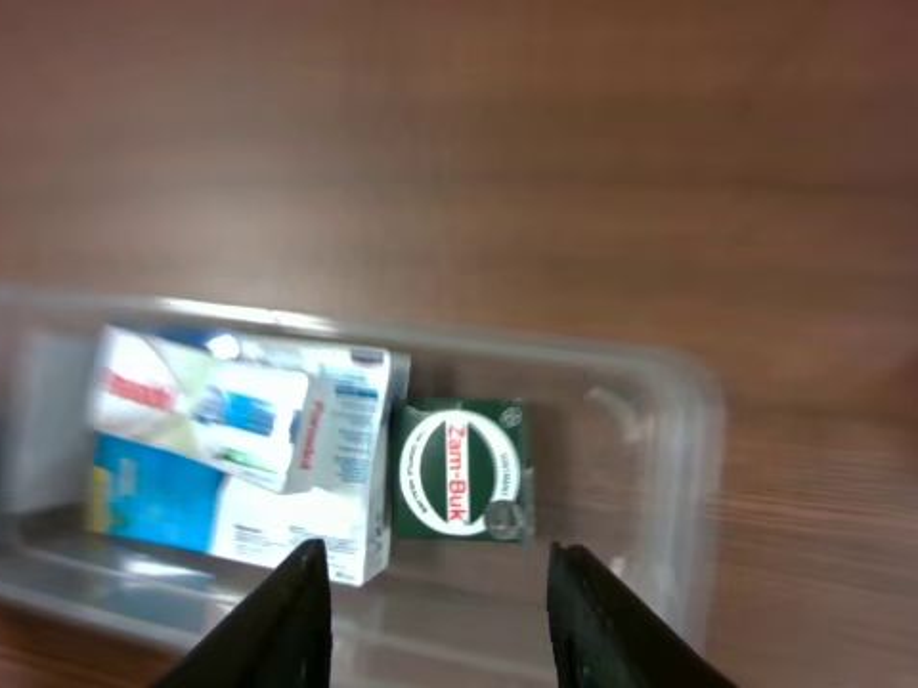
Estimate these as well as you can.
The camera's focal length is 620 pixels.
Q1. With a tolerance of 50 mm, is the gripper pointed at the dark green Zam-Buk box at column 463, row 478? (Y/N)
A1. N

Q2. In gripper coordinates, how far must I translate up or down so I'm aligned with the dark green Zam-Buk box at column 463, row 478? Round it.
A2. down by 4 in

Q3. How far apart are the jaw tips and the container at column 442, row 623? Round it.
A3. about 9 in

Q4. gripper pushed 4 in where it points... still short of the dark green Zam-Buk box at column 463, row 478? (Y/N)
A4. Y

